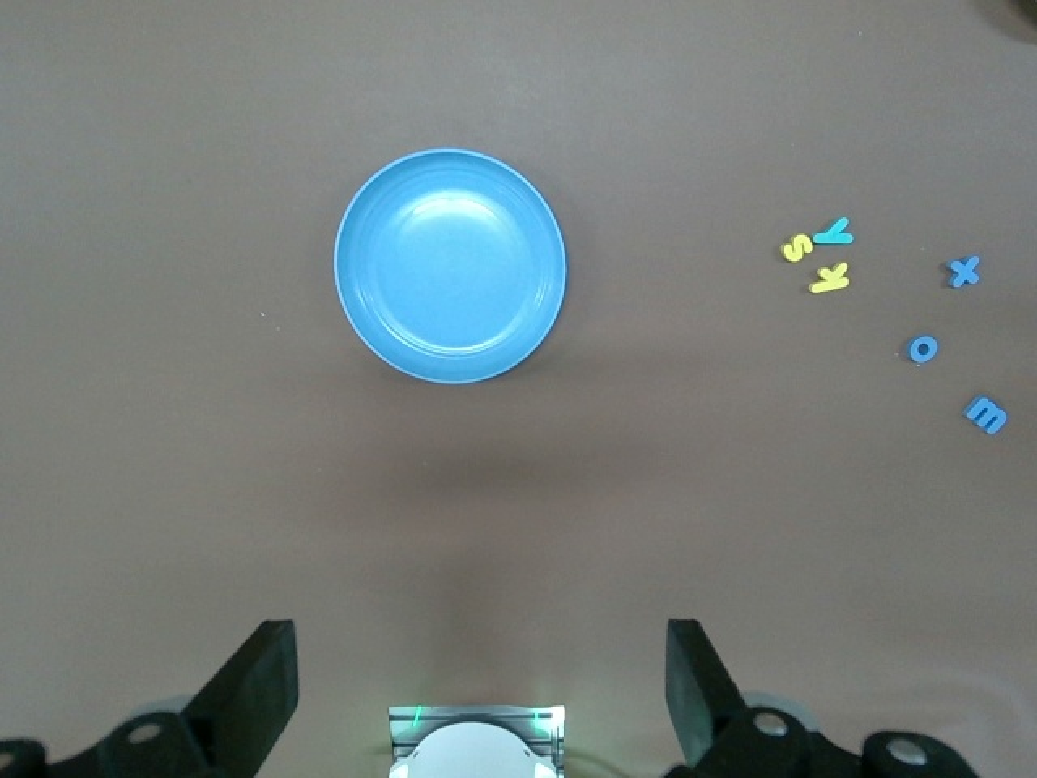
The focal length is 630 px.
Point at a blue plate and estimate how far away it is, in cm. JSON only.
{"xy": [448, 247], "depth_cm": 54.6}
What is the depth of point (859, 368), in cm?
58.6
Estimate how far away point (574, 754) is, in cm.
71.5
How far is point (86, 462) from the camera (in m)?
0.607
